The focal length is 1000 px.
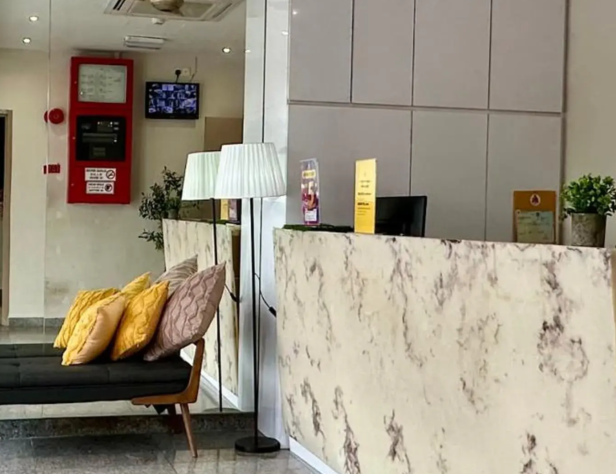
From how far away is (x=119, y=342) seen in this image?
5.05m

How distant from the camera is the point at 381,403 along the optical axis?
383 cm

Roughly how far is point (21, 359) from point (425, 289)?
2550 millimetres

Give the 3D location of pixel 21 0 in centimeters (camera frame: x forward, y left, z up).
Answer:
(544, 159, 131)

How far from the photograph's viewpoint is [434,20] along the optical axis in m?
5.36

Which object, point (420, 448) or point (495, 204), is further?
point (495, 204)

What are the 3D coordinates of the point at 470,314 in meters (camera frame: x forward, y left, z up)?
(3.11, -0.50, -0.24)

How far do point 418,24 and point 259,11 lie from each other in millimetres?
876

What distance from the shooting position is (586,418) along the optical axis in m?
2.60

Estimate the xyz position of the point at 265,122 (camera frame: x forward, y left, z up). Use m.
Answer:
(5.44, 0.23, 0.63)

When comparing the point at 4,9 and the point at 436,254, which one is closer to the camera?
the point at 436,254

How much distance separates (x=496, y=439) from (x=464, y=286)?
47cm

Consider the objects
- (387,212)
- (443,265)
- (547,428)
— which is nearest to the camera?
(547,428)

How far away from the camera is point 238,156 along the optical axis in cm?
494

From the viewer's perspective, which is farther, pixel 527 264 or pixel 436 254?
pixel 436 254

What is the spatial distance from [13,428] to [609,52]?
3.67 metres

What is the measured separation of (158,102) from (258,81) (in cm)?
57

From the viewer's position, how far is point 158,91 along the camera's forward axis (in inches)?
216

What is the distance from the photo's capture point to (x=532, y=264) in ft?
9.03

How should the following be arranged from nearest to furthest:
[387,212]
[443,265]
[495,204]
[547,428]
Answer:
[547,428] < [443,265] < [387,212] < [495,204]

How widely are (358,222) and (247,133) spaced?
152 centimetres

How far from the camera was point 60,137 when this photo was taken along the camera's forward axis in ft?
17.5

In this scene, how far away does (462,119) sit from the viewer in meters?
5.43
